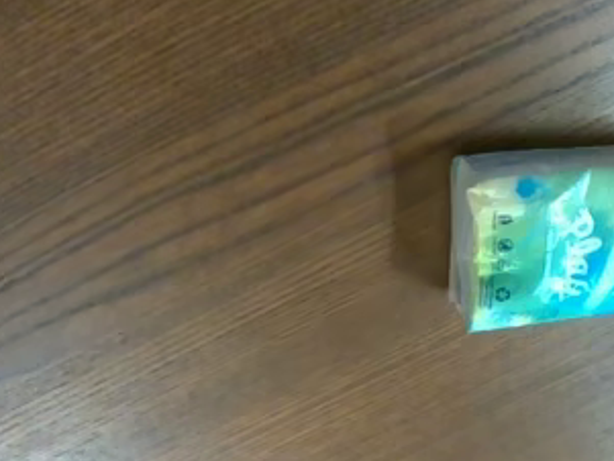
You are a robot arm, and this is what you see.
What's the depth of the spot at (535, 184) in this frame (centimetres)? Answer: That's 18.6 centimeters.
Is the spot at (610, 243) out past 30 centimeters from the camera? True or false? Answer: False.
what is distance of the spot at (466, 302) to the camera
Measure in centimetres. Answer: 20.6 centimeters or so.
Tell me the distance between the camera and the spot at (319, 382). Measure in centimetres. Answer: Close to 23.9 centimeters.
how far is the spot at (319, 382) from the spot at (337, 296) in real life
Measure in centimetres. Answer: It comes to 3.6 centimeters.
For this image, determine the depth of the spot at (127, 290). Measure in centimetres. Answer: 21.9 centimeters or so.
